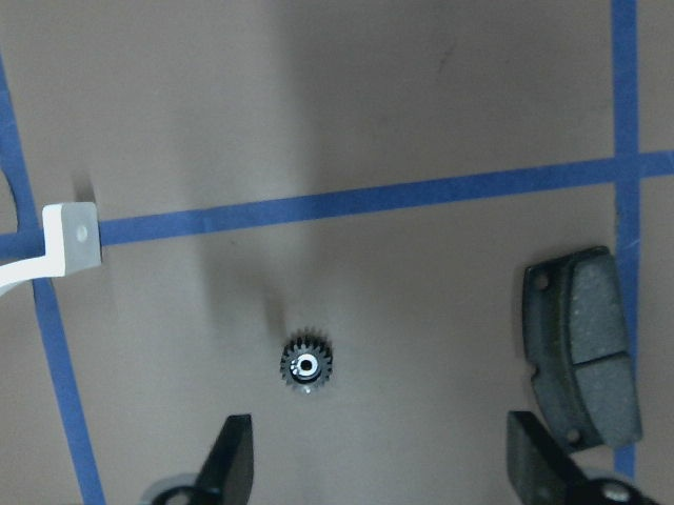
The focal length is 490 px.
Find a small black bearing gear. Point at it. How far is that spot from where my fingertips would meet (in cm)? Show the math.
Where the fingertips would meet: pixel (377, 429), depth ≈ 16.0 cm
Small black bearing gear: pixel (308, 355), depth ≈ 20.0 cm
Ahead = object depth - fingertip depth = 20.0 - 16.0 = 4.0 cm
Right of the fingertips ≈ -2.5 cm
Down from the fingertips ≈ -1.6 cm
Straight-line distance = √(ahead² + right² + down²) = √(4.0² + (-2.5)² + (-1.6)²) = 5.0 cm
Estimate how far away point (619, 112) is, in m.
0.193
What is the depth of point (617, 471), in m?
0.224
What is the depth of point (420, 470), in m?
0.221
